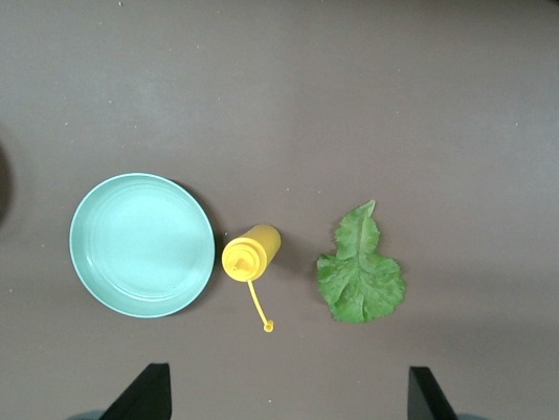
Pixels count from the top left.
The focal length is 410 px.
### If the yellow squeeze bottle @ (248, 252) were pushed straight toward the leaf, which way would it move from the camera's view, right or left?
Right

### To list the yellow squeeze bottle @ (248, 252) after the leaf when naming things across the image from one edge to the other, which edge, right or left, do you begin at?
Right

